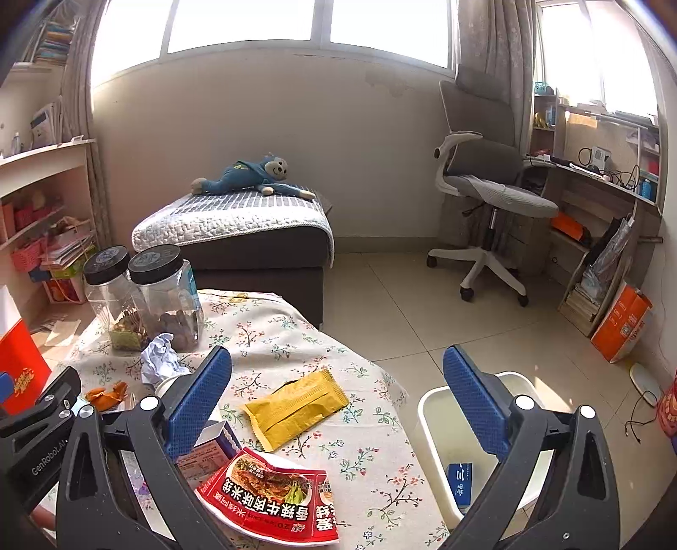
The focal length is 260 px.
Say the depth of the spot at <552, 349>. Answer in cm. Answer in a sentence.
Relative to the camera, the spot at <552, 349> sits at a depth of 73 cm.
From where this photo was taken, how far away is the spot at <416, 249>, in cm? Answer in a sentence.
The estimated depth of the spot at <416, 249> from the camera is 144 cm.
Need depth of the spot at <288, 149> from the camera. Answer in cm. Answer in a sentence.
The distance between the lens and the spot at <288, 149> is 107 cm.
